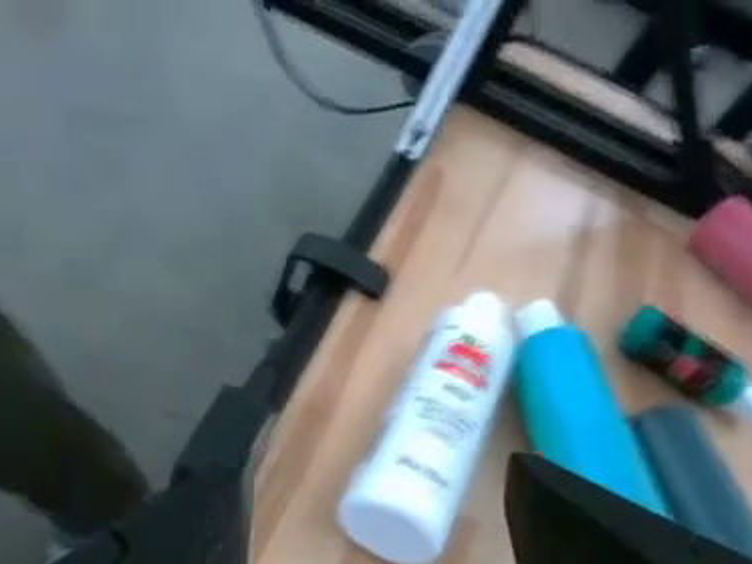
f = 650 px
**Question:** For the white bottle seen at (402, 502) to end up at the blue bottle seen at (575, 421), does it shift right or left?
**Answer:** right

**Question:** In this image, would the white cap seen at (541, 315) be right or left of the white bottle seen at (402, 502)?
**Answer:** right

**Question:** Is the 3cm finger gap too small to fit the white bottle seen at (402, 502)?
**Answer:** yes

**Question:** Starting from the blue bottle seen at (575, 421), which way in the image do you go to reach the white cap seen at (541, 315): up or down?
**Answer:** up

